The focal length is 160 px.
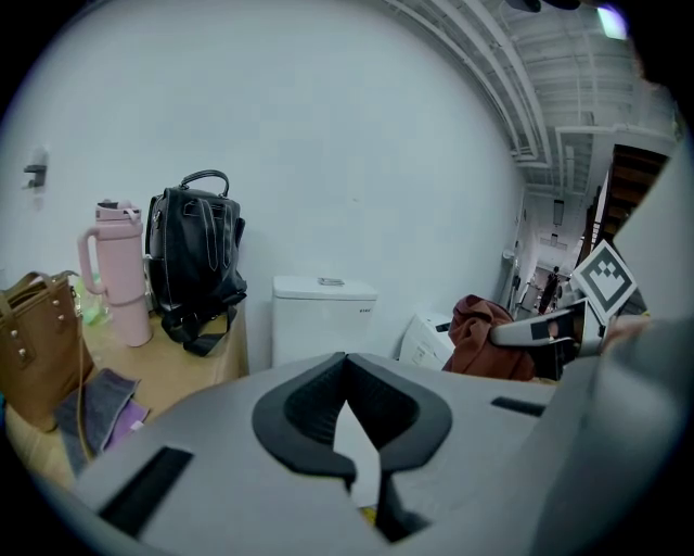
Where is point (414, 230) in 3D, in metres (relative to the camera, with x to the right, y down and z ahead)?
(0.373, -0.256, 0.847)

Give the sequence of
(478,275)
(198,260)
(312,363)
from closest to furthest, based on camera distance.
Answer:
(312,363), (198,260), (478,275)

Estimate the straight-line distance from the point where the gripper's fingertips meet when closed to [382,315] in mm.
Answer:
856

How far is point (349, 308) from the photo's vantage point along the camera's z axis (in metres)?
0.537

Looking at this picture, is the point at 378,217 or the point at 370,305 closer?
the point at 370,305

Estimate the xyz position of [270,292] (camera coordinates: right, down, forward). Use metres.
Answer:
(-0.304, 0.062, 0.614)

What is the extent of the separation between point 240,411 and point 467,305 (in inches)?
9.90

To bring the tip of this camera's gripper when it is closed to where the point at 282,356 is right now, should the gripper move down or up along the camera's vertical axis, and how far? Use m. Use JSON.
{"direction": "down", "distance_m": 0.210}

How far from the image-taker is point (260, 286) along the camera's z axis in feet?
1.935

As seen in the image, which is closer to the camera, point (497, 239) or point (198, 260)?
point (198, 260)

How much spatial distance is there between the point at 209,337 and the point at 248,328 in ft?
1.410

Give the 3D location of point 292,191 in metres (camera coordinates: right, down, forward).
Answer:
(-0.198, -0.309, 0.537)

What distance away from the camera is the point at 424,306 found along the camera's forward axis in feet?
3.596

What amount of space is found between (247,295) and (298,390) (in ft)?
2.068

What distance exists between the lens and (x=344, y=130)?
535mm

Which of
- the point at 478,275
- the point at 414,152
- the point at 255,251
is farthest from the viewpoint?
the point at 478,275

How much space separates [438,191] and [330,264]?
795 millimetres

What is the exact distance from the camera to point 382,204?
0.713 m

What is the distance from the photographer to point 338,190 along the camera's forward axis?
610 mm

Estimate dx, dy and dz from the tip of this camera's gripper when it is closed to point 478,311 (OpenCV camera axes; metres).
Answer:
(0.161, -0.010, 0.065)

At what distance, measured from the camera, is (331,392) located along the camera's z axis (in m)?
0.086

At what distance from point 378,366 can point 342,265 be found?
0.639m

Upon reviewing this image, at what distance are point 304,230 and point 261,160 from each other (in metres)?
0.297

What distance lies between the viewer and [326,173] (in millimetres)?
568

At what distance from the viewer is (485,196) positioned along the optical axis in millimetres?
1138

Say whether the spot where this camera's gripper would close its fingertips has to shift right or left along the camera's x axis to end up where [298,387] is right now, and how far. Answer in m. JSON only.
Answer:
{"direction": "left", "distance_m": 0.030}
